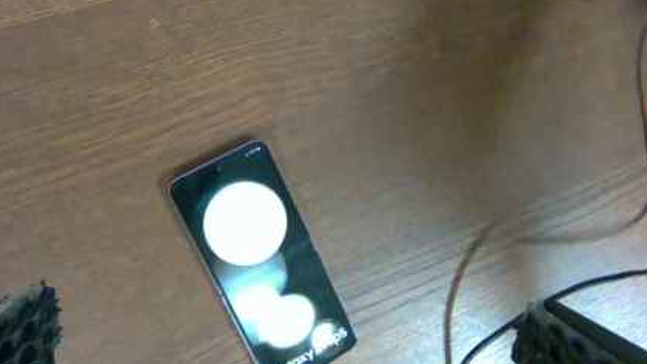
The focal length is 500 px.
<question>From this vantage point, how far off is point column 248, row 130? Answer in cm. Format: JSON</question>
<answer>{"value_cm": 34.1}</answer>
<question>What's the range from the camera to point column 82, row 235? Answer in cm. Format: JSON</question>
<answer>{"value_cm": 31.1}</answer>
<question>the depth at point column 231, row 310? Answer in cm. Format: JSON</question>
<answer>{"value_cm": 33.8}</answer>
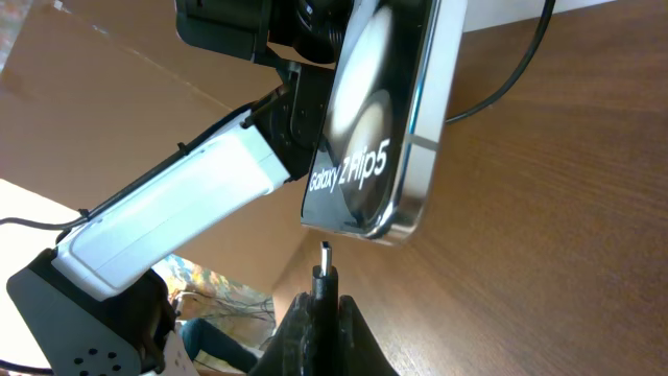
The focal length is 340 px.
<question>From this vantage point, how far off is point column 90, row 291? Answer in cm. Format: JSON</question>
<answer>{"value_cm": 25.8}</answer>
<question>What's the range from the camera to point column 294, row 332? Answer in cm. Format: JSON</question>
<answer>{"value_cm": 6.9}</answer>
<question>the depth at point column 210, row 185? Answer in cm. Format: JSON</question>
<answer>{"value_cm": 24.6}</answer>
